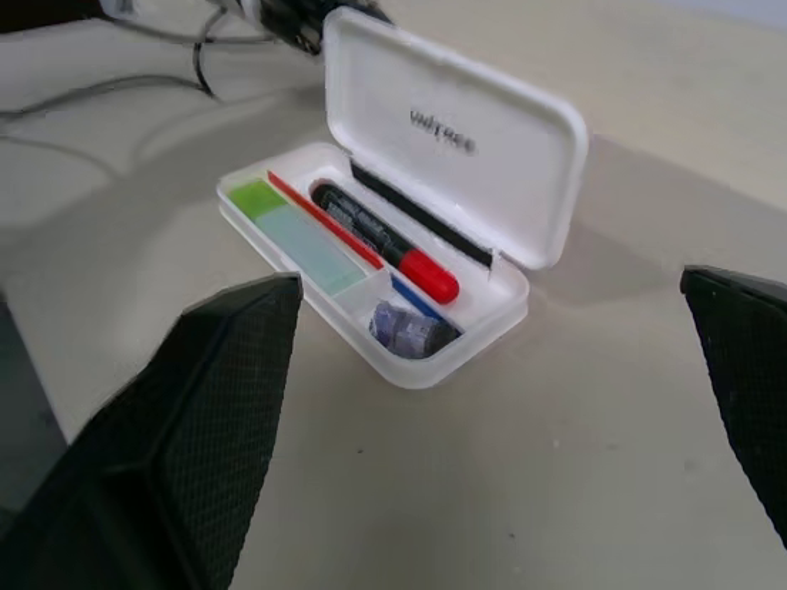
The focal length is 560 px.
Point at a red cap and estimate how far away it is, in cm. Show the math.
Location: (417, 265)
Opposite edges: (405, 256), (456, 298)
Size in the image = sqrt((456 - 405)**2 + (298 - 256)**2) = 66 px
Physical size ~ 3.6 cm
Distance from the camera = focal length * physical size / size in the image = 560 * 3.6 / 66 = 30.5 cm
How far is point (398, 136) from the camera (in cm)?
34.8
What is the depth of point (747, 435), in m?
0.081
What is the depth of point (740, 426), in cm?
8.3
